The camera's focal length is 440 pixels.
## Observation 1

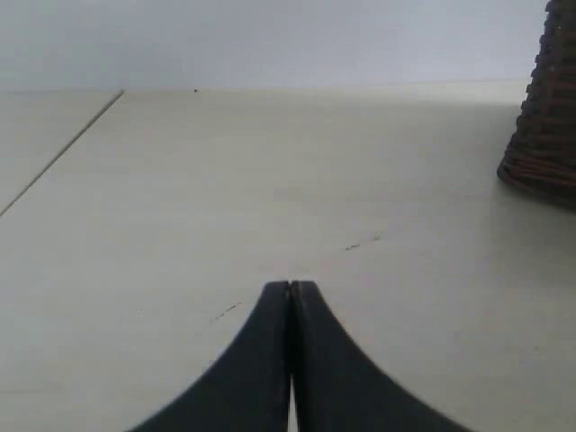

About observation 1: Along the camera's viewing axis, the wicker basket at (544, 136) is 39.7 cm out.
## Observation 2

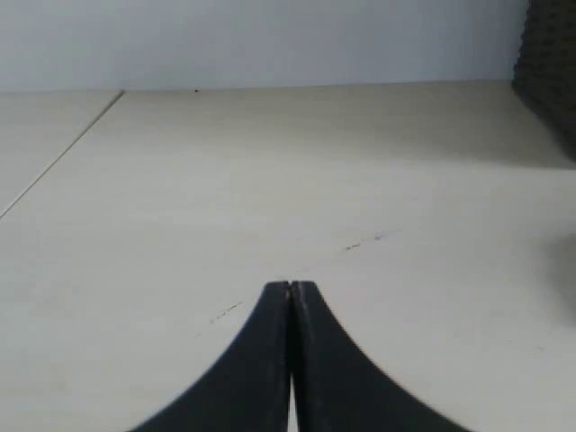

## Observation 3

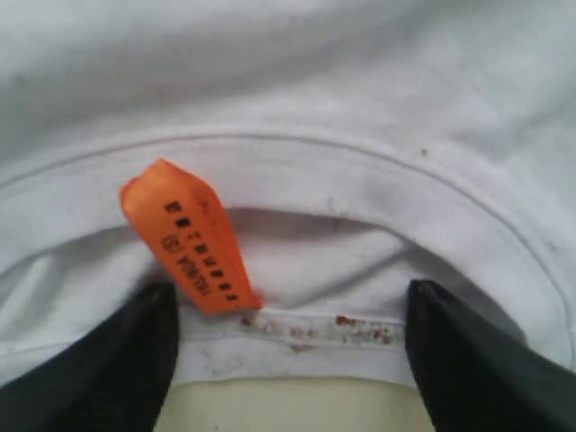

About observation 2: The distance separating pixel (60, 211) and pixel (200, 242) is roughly 15.9 cm.
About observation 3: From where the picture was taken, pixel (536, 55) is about 10.0 cm away.
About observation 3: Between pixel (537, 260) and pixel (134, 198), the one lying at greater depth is pixel (537, 260).
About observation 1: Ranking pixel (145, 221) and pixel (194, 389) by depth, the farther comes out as pixel (145, 221).
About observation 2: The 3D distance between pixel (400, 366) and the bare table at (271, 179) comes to 23.8 cm.
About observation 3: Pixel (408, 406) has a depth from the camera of 13.5 cm.
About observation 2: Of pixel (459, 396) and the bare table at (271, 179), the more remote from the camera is the bare table at (271, 179).
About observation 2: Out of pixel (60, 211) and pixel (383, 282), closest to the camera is pixel (383, 282).
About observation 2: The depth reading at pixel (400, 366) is 28.1 cm.
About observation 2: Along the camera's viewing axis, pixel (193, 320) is 32.2 cm out.
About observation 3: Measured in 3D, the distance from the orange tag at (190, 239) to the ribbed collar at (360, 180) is 4.0 cm.
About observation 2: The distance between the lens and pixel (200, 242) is 39.0 cm.
